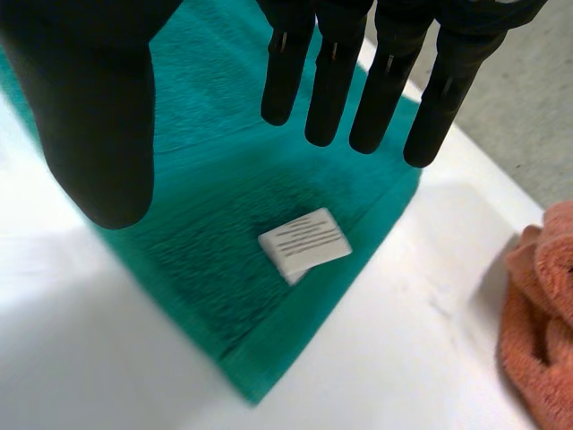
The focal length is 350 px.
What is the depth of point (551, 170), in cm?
46.3
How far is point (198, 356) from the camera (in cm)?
11.5
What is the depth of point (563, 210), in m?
0.249
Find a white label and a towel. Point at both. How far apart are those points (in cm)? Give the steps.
White label: at (305, 242), depth ≈ 16.9 cm
Towel: at (233, 206), depth ≈ 16.2 cm
Offset in the image plane ≈ 3.8 cm
Depth offset = 16.9 - 16.2 = 0.7 cm
Total distance = sqrt(offset in the image plane^2 + depth offset^2) = sqrt(3.8^2 + 0.7^2) = 3.9 cm
